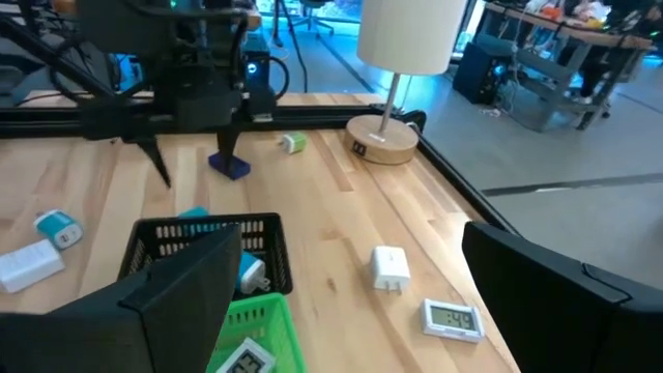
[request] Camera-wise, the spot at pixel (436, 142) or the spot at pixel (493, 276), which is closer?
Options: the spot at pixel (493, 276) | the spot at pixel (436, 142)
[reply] the spot at pixel (493, 276)
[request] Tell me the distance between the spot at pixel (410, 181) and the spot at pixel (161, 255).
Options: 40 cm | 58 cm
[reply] 40 cm
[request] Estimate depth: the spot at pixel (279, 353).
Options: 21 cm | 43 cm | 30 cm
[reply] 30 cm
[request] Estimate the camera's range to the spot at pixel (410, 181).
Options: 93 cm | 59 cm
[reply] 59 cm
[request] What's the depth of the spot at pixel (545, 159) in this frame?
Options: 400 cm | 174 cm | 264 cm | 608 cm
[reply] 264 cm
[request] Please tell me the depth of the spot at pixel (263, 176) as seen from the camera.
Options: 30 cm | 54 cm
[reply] 54 cm
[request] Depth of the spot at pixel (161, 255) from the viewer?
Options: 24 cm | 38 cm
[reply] 38 cm
